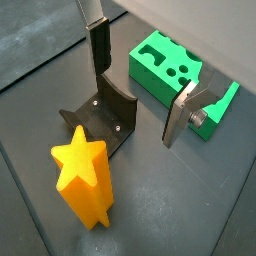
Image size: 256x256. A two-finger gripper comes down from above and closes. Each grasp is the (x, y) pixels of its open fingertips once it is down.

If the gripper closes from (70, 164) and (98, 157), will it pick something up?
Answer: No

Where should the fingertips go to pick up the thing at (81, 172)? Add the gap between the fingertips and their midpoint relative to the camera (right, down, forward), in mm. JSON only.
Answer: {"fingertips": [[54, 192], [113, 150]], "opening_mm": 72, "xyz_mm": [-44, 36, 175]}

